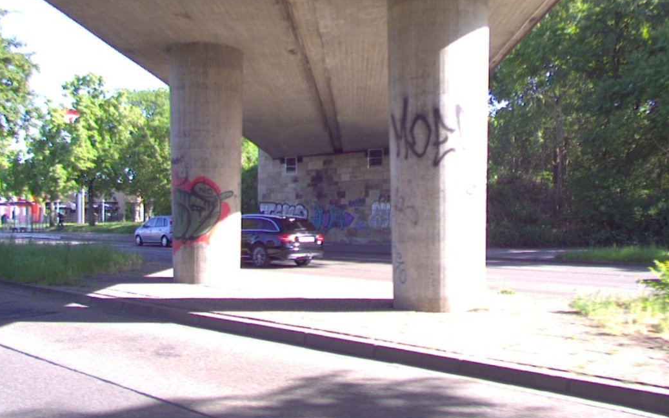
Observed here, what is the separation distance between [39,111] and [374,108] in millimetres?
12962

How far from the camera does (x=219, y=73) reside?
11.9 m

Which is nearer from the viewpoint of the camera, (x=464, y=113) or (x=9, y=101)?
(x=464, y=113)

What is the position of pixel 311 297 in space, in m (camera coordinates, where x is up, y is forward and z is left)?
(-1.29, 9.64, 0.32)

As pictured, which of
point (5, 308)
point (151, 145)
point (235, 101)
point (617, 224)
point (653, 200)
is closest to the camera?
point (5, 308)

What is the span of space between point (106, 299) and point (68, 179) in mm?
46251

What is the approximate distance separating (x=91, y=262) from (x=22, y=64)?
11.3 meters

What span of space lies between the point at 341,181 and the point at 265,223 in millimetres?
14268

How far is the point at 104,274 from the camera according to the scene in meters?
14.0

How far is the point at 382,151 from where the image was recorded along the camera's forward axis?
30910 millimetres

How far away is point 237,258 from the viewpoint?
40.2 feet

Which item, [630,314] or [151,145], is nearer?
[630,314]

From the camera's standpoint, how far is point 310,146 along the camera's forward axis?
28767 millimetres

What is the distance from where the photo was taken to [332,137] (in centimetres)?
2774

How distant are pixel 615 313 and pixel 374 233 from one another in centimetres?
2268

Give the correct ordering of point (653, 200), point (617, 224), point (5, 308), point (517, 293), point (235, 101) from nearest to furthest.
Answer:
point (517, 293), point (5, 308), point (235, 101), point (653, 200), point (617, 224)

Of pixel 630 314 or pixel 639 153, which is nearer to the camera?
pixel 630 314

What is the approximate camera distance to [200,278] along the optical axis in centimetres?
1178

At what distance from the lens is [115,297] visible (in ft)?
33.7

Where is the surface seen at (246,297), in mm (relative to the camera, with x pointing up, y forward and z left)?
(-1325, 10065, 1344)

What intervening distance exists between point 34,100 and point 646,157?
961 inches

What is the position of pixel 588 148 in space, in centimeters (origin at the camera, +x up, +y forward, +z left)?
(234, 2504, -1006)

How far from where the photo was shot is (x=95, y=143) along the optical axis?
5578cm
